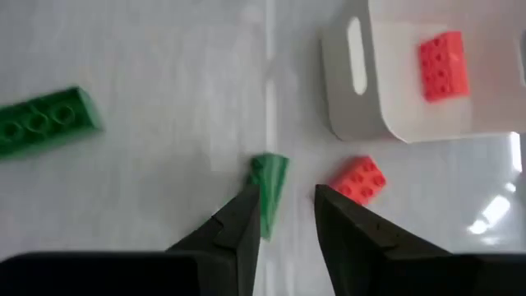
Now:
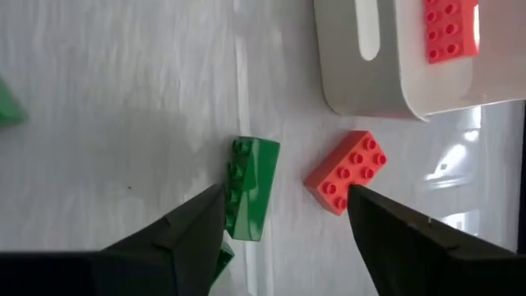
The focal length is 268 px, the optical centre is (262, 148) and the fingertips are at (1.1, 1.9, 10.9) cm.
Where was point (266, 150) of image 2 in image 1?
[278, 164]
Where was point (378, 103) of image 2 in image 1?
[368, 127]
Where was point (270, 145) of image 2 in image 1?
[281, 160]
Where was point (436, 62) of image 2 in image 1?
[434, 101]
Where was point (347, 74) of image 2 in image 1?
[345, 106]
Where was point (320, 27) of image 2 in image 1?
[326, 72]
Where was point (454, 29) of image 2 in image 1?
[444, 73]
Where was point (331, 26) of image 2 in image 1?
[334, 70]
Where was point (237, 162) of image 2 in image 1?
[254, 173]
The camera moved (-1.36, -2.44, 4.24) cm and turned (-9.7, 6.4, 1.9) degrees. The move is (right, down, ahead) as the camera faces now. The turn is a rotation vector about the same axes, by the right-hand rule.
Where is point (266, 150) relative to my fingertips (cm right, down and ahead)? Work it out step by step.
Match in image 1: (278, 164)
Lens distortion: small
Without the rotation = (278, 164) rotated by (9.7, -6.4, -1.9) degrees = (248, 118)
Shift in y = 118 - 150 = -32 px
Pixels from centre = 118 - 148 = -30 px
Depth = (focal length * move down - pixels from centre * move ahead) / shift = (268 * (-2.44) - (-30) * 4.24) / (-32) = (-653.92 - (-127.2)) / (-32) = -526.72 / (-32) = 16.5 cm
Right of the camera = (x - centre x) * depth / focal length = (266 - 262) * 16.5 / 268 = 0.2 cm
Down from the camera = (y - centre y) * depth / focal length = (150 - 148) * 16.5 / 268 = 0.1 cm
From the fingertips = (right, down, depth) - fingertips = (0.2, 0.1, 16.5) - (1.1, 1.9, 10.9) = (-0.9, -1.8, 5.6) cm
Between the fingers? no
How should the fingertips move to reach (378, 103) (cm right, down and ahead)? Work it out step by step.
Match in image 1: (368, 127)
Lens distortion: small
Without the rotation = (368, 127) rotated by (9.7, -6.4, -1.9) degrees = (336, 79)
Shift in x = 336 - 378 = -42 px
Pixels from centre = 336 - 262 = 74 px
Depth = (focal length * move right - pixels from centre * move ahead) / shift = (268 * (-1.36) - 74 * 4.24) / (-42) = (-364.48 - 313.76) / (-42) = -678.24 / (-42) = 16.1 cm
Right of the camera = (x - centre x) * depth / focal length = (378 - 262) * 16.1 / 268 = 7.0 cm
Down from the camera = (y - centre y) * depth / focal length = (103 - 148) * 16.1 / 268 = -2.7 cm
From the fingertips = (right, down, depth) - fingertips = (7.0, -2.7, 16.1) - (1.1, 1.9, 10.9) = (5.9, -4.6, 5.2) cm
Between the fingers? no
